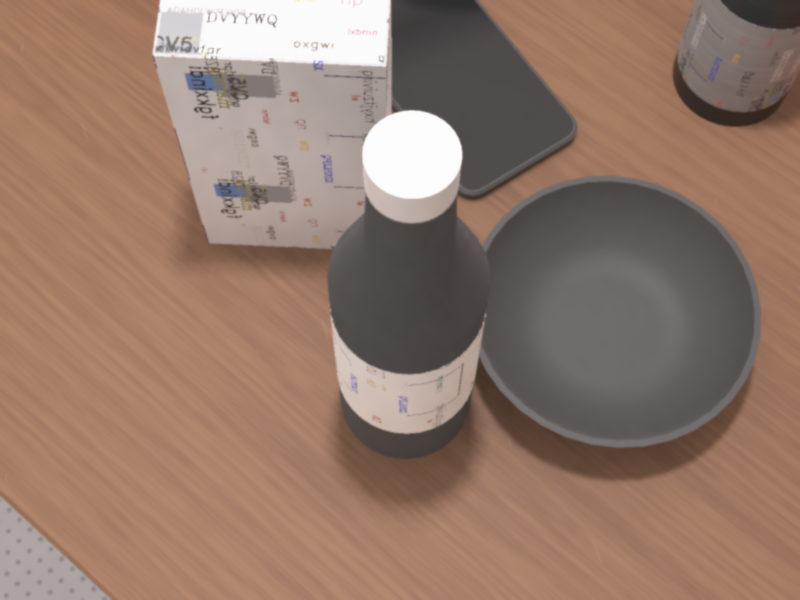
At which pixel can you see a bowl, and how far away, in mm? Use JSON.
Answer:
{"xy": [617, 311], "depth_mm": 636}

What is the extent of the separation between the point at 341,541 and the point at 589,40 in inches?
11.37

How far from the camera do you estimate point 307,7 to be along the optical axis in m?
0.51

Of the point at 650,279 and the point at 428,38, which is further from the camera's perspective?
the point at 428,38

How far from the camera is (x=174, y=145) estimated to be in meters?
0.67

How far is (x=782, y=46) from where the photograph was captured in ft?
2.01

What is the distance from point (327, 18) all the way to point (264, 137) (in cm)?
6.7

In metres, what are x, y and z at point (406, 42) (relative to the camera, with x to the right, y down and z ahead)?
(0.003, -0.131, 0.687)

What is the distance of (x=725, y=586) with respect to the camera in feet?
1.94

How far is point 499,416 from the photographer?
2.034 feet

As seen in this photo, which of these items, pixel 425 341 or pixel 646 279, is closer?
pixel 425 341

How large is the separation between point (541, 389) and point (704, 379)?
74 millimetres

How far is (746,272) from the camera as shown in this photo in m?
0.61

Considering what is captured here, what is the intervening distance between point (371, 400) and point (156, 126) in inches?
8.43

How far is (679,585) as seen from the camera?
59.1cm

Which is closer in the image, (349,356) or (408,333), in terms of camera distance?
(408,333)

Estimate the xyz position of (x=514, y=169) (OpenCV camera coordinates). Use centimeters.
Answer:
(5.6, -6.4, 66.0)

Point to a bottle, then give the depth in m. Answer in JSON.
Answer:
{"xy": [408, 293], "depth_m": 0.461}

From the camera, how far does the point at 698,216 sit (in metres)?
0.62
